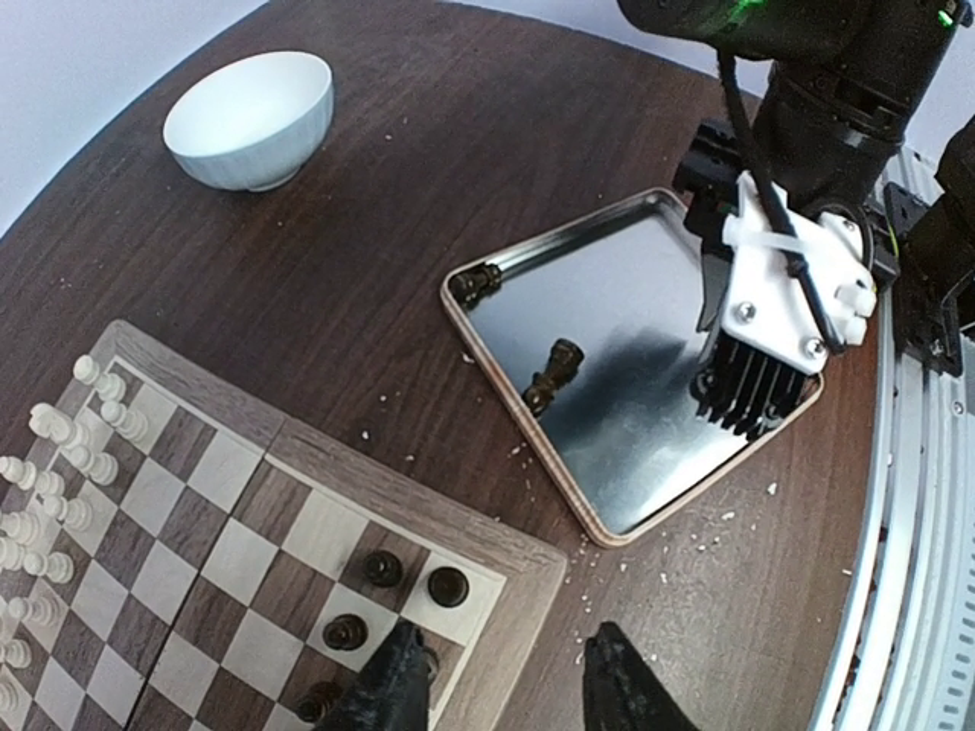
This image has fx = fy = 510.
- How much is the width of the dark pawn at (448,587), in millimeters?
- 16 mm
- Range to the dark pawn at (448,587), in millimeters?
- 194 mm
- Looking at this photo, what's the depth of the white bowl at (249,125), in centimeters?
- 31.6 cm
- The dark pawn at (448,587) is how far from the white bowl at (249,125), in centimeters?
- 34.0 cm
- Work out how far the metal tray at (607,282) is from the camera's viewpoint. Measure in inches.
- 11.6 in
